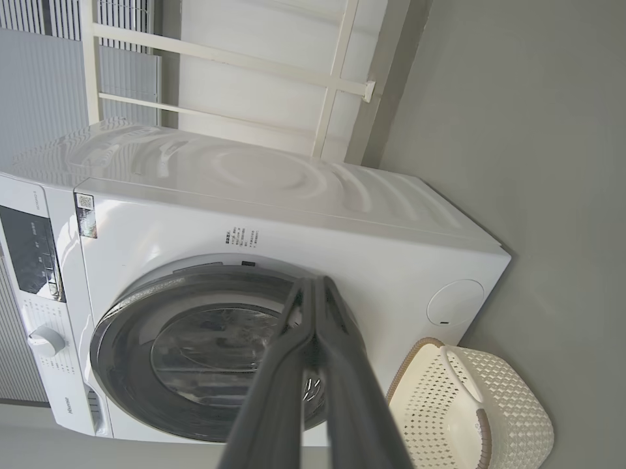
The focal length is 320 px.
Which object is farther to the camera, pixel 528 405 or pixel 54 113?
pixel 54 113

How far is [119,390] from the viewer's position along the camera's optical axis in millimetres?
531

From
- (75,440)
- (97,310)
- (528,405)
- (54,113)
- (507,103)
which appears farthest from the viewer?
(75,440)

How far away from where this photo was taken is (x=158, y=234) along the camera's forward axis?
0.426 meters

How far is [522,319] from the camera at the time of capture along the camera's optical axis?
0.533m

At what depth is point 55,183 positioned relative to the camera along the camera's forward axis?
0.386 metres

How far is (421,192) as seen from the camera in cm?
67.1

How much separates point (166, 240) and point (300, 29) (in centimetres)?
91.5

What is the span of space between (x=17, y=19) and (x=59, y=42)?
0.130 m

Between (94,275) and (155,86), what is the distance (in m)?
0.814

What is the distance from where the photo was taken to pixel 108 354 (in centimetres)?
48.4

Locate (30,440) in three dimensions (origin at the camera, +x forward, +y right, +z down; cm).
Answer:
(140.9, -134.0, 97.9)

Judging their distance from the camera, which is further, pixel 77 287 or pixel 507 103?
pixel 507 103

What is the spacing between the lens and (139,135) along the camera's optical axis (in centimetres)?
58.0

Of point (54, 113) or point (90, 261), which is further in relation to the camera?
point (54, 113)

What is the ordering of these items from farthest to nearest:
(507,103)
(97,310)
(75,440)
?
1. (75,440)
2. (507,103)
3. (97,310)

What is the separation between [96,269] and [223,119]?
2.608 feet

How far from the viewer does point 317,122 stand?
1.156 meters

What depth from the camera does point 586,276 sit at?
44.1 cm

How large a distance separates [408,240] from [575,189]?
0.252m

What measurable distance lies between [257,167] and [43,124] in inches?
37.72

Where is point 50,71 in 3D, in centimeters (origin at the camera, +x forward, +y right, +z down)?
(95.3, -83.3, -51.9)

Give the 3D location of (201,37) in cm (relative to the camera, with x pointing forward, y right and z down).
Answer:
(99.0, -35.4, -62.9)
